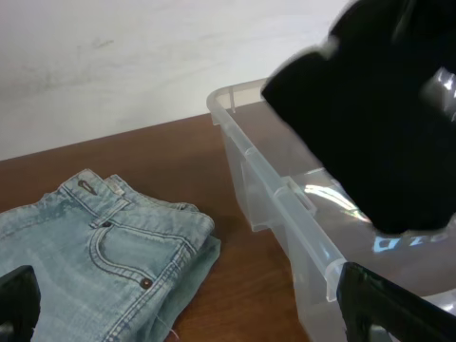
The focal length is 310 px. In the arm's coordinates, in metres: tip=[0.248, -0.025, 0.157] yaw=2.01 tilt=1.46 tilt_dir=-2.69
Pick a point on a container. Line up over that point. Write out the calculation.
Container: pixel (294, 200)
Spot straight below the gripper: below the picture
Error right in the picture ~ 0.057 m
Error up in the picture ~ 0.085 m
Picture right, in the arm's axes = (cos(yaw), sin(yaw)) = (cos(2.01), sin(2.01)) = (-0.425, 0.905)
Picture up, in the arm's axes = (-sin(yaw), cos(yaw)) = (-0.905, -0.425)
Move = error right * picture right + error up * picture up = 0.057 * (-0.425, 0.905) + 0.085 * (-0.905, -0.425) = (-0.101, 0.015) m
Goal = tip + move = (0.248, -0.025) + (-0.101, 0.015) = (0.147, -0.010) m
Length of the move = sqrt((-0.101)**2 + 0.015**2) = 0.102 m
Lined up to begin with (within 0.02 m)? 0.102 >= 0.02, so no
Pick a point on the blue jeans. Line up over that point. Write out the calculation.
Blue jeans: pixel (119, 248)
Spot straight below the gripper: below the picture
Error right in the picture ~ -0.092 m
Error up in the picture ~ 0.152 m
Picture right, in the arm's axes = (cos(yaw), sin(yaw)) = (cos(2.01), sin(2.01)) = (-0.425, 0.905)
Picture up, in the arm's axes = (-sin(yaw), cos(yaw)) = (-0.905, -0.425)
Move = error right * picture right + error up * picture up = -0.092 * (-0.425, 0.905) + 0.152 * (-0.905, -0.425) = (-0.098, -0.148) m
Goal = tip + move = (0.248, -0.025) + (-0.098, -0.148) = (0.150, -0.173) m
Length of the move = sqrt((-0.098)**2 + (-0.148)**2) = 0.178 m
Lined up to begin with (within 0.02 m)? 0.178 >= 0.02, so no
